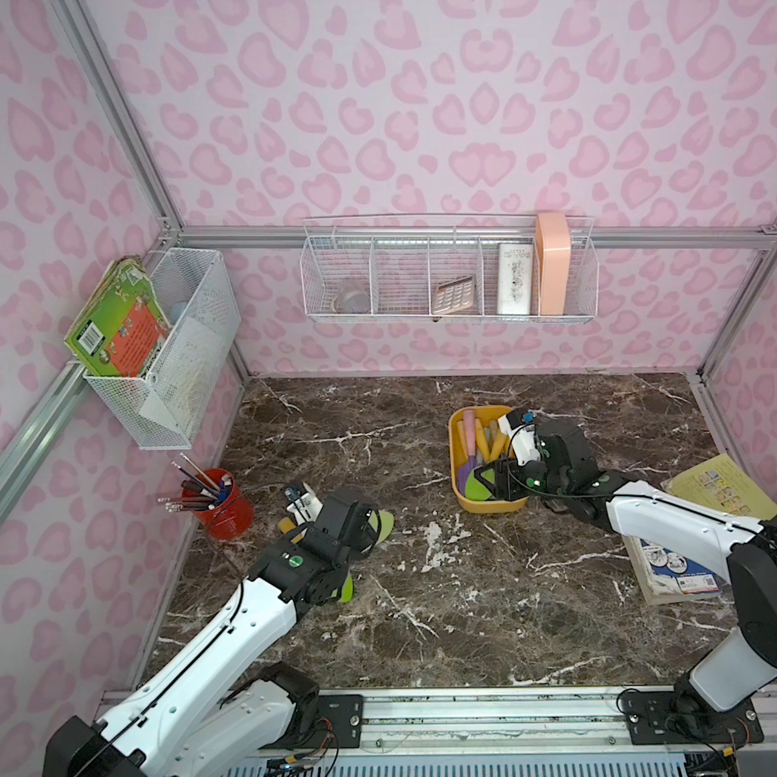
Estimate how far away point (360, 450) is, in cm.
109.3
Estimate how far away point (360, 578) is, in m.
0.898
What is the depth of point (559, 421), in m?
0.732
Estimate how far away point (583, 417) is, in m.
1.146
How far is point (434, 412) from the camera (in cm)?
115.6
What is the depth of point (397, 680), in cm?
79.5
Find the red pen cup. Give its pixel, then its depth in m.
(225, 511), 0.891 m
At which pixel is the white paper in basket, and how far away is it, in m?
(189, 351), 0.871 m
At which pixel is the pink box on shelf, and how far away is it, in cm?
(555, 241), 82.8 cm
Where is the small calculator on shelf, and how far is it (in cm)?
(457, 294), 96.0 cm
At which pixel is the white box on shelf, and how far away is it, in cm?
(515, 261), 93.6 cm
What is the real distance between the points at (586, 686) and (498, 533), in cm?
29.4
